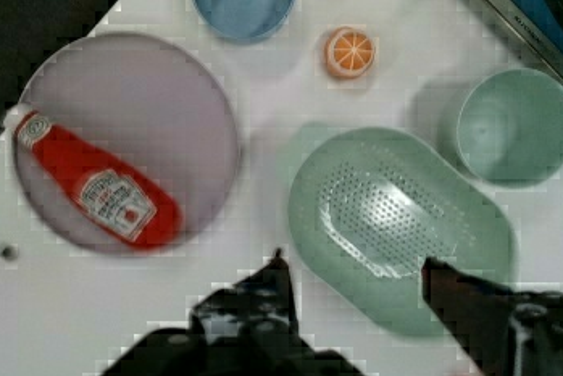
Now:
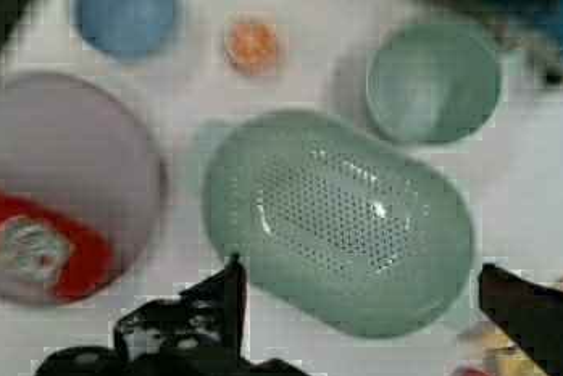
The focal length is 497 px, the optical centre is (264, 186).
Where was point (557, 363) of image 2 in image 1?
on the gripper
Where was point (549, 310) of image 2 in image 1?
on the gripper
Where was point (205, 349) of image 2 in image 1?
on the gripper
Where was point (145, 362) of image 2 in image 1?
on the gripper
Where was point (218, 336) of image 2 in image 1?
on the gripper
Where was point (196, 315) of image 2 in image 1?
on the gripper
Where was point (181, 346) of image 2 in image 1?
on the gripper
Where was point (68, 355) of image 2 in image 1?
on the gripper
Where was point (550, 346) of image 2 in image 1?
on the gripper
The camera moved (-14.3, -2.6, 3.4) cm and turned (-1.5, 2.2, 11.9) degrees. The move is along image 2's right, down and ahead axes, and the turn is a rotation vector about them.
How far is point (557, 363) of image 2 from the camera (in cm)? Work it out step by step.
Match in image 1: it moves with the camera, so can't triangulate
Estimated depth: about 12.8 cm
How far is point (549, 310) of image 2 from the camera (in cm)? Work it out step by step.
Match in image 1: it moves with the camera, so can't triangulate
Estimated depth: about 13.2 cm
